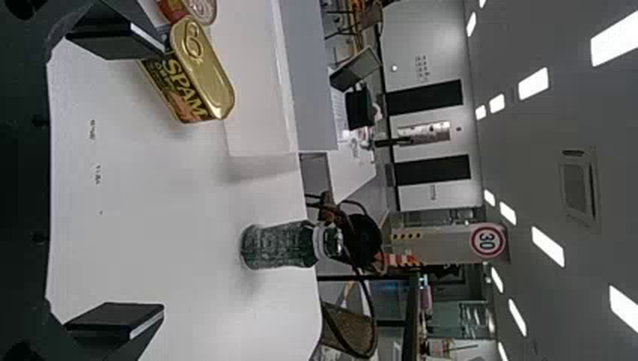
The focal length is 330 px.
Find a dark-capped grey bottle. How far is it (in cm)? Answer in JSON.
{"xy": [291, 244], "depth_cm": 42.6}
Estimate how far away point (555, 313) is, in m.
4.62
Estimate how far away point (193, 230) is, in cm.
36.0
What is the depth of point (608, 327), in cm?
336.9
